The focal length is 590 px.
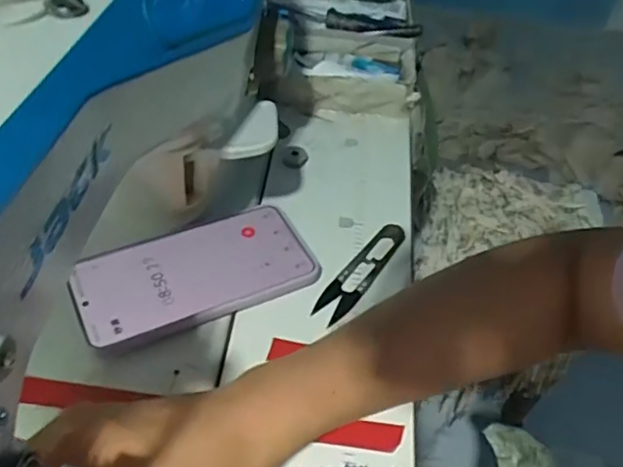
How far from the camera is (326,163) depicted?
1.662ft

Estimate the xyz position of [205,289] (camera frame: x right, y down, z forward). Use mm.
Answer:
(-70, 37, 386)

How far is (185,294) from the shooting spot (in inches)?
14.98

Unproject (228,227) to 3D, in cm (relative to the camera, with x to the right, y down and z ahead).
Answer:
(-6.0, -0.4, 42.5)

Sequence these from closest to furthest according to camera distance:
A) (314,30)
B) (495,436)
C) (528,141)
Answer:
1. (314,30)
2. (495,436)
3. (528,141)

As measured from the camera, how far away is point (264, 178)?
47.2 cm

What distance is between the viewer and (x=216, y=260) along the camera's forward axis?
0.403 meters

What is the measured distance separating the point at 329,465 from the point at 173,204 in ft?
0.665

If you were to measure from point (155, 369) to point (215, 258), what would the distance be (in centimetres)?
8.7

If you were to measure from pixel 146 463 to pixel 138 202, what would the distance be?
0.212m

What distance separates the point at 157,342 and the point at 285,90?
275mm

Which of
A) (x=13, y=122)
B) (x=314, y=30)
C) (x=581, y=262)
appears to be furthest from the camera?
(x=314, y=30)

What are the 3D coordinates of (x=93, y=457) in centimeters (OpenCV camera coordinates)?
(-8.8, 9.0, 23.4)

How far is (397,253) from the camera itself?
44.2cm

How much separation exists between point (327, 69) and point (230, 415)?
39.8 cm

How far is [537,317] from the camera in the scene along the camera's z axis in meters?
0.324

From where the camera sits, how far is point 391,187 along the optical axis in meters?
0.491

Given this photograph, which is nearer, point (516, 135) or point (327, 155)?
point (327, 155)

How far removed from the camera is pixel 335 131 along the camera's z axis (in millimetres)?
535

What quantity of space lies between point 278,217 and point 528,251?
0.178 metres

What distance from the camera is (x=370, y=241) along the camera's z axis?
1.479ft

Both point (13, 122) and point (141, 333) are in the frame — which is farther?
point (141, 333)

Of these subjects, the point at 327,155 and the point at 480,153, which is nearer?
the point at 327,155
